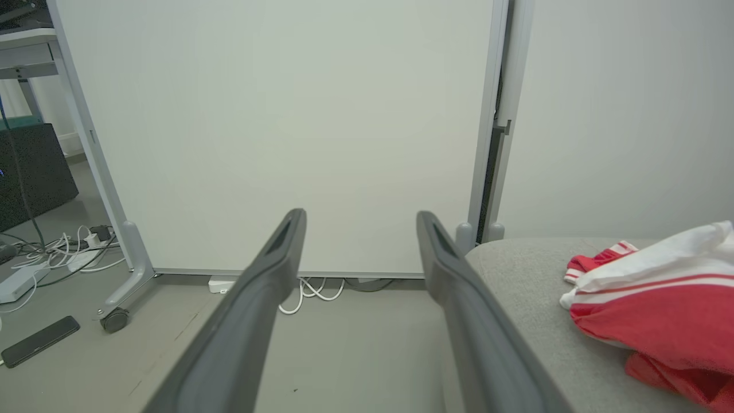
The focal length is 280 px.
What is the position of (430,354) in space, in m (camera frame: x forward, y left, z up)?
(0.661, -0.157, -0.353)

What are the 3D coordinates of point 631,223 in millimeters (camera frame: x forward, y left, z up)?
(700, -693, -47)

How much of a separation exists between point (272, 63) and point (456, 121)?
1.405ft

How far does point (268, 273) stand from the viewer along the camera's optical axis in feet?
0.252

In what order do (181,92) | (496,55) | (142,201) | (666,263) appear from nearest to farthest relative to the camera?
(666,263) < (496,55) < (181,92) < (142,201)

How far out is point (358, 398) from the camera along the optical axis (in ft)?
1.879

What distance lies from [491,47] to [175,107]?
727 mm

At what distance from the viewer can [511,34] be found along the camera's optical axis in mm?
559

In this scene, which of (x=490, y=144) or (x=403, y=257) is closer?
(x=490, y=144)

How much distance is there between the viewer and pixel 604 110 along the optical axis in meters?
0.596

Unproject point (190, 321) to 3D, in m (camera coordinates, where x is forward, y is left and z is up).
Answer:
(0.773, 0.484, -0.324)

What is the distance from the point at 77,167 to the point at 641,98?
3682mm

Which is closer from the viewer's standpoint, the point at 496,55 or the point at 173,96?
the point at 496,55

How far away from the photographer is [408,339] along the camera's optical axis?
0.702 meters

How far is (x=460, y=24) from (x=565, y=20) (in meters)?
0.207

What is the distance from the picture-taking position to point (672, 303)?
0.194m

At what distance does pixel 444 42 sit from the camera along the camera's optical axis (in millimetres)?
572

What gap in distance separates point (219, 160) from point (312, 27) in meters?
0.389

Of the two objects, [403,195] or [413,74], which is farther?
[403,195]

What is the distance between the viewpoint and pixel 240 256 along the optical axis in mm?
831

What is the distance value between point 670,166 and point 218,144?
3.601 ft

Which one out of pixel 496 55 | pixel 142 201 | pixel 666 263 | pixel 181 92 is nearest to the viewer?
pixel 666 263

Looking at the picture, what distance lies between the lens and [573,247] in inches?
16.30
